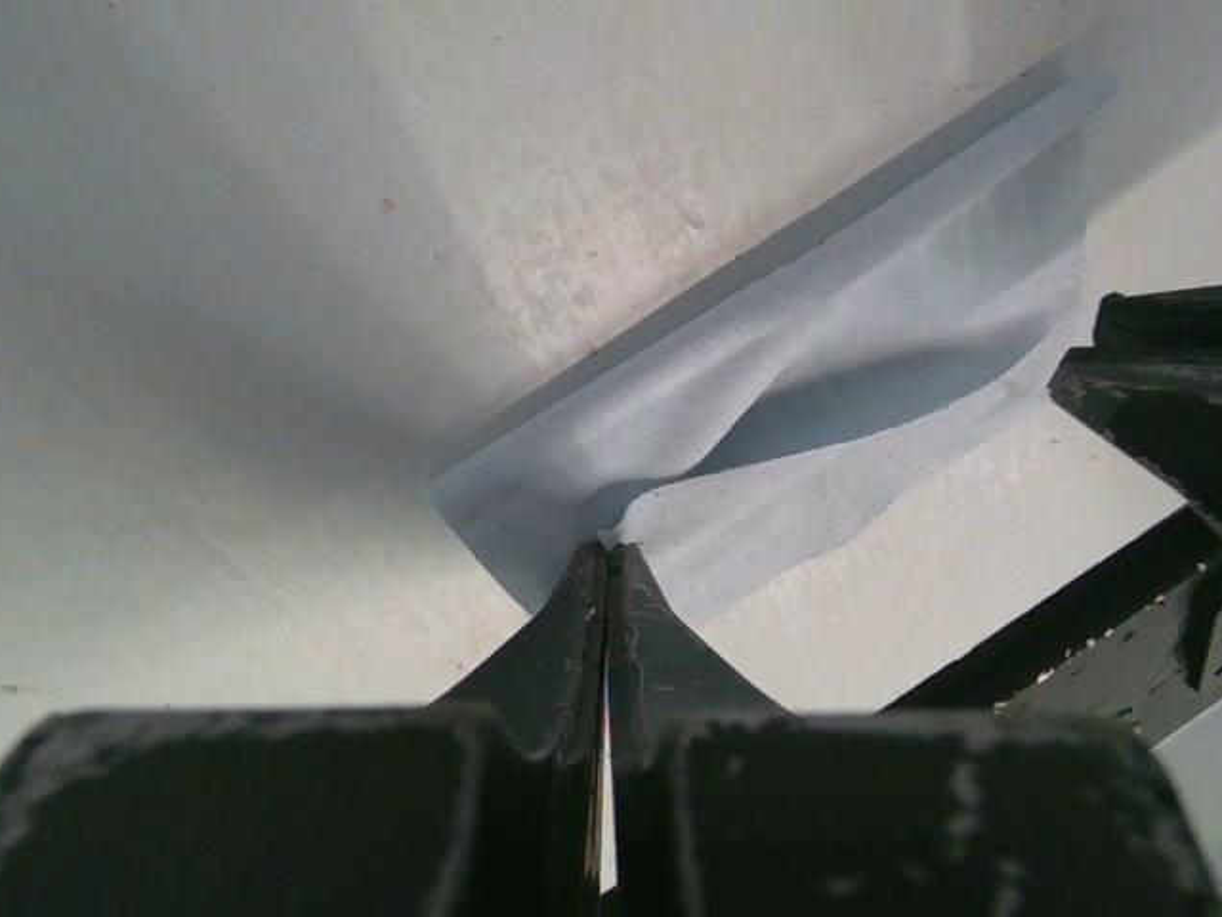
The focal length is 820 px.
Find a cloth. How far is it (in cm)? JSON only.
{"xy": [745, 440], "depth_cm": 15.6}
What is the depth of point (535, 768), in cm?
4.2
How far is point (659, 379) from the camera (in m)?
0.14
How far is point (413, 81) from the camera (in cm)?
10.3
